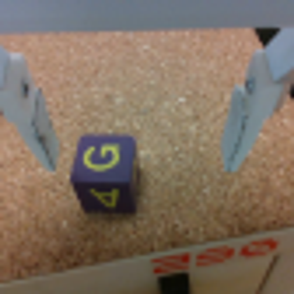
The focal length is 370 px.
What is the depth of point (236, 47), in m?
0.32
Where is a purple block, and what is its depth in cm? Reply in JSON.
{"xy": [103, 173], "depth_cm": 20.6}
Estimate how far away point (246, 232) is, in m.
0.21
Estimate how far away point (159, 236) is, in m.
0.22
